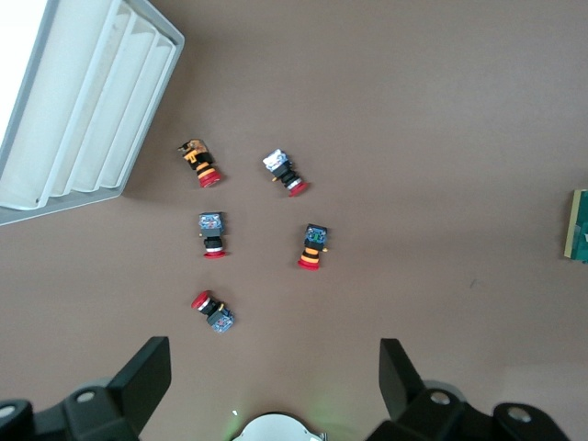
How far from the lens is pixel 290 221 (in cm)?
62.8

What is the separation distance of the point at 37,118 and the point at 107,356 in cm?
50.4

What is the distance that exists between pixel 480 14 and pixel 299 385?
720mm

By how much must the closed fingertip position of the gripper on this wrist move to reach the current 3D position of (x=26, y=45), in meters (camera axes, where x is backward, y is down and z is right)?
(-0.135, -0.213, -0.218)

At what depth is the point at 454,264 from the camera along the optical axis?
641 mm

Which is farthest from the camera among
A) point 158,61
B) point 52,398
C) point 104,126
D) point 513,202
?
point 52,398

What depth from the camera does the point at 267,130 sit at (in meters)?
0.598

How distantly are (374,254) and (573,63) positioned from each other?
446 millimetres

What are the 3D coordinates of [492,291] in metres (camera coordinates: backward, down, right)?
(-0.651, 0.124, 0.361)

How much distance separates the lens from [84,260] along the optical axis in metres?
0.645

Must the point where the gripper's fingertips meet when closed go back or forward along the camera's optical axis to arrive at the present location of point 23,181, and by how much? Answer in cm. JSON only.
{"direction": "forward", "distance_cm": 20.9}

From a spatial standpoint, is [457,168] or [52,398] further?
[52,398]

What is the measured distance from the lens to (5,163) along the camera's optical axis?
13.45 inches

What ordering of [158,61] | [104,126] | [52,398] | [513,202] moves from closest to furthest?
[104,126], [158,61], [513,202], [52,398]

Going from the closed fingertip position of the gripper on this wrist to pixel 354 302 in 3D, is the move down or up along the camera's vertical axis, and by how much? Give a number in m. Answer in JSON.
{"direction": "down", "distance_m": 0.082}

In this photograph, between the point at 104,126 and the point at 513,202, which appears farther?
the point at 513,202

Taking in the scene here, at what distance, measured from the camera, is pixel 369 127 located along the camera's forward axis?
0.595m

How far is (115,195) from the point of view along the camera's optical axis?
1.940 feet

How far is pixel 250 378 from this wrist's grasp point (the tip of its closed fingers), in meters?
0.582

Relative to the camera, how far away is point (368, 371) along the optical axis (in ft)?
2.248

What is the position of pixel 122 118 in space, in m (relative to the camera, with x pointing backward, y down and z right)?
(-0.512, -0.154, -0.252)

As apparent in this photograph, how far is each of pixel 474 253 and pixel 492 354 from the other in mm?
209

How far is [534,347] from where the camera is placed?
2.209ft

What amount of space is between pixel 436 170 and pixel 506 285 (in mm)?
254

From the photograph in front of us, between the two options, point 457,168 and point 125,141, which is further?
point 457,168

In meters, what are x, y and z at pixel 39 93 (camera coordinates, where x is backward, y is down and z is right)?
(-0.336, -0.125, -0.245)

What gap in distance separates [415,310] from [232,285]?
34.1 cm
